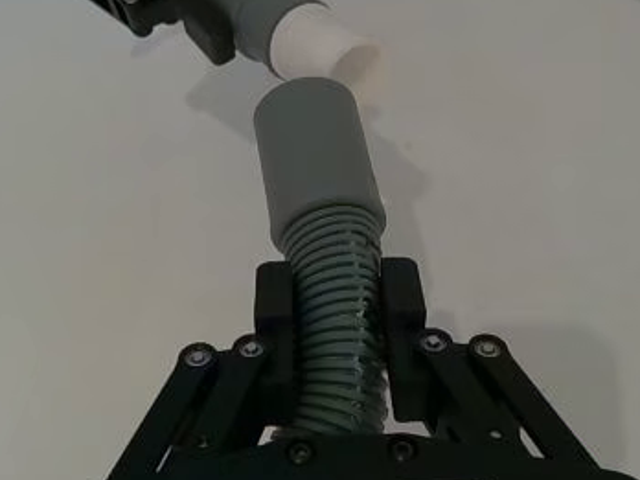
- Please determine how far apart the spot at pixel <234, 10> and the spot at pixel <317, 186> are. (Unit: centimeters)
- 7.3 cm
- Please determine how far apart the spot at pixel <561, 107> and the spot at pixel <287, 379> are. (Unit: centimeters)
- 24.7 cm
- Please determine how far apart the spot at pixel <576, 271> and the spot at pixel <525, 24> are. (Unit: centimeters)
- 17.3 cm
- How far is the spot at pixel <234, 10> from me, looking through this camera in centimeters?
- 21.5 cm
- How far does the spot at pixel <317, 186> lie from the point of view of this shot in centimeters?
- 17.5 cm
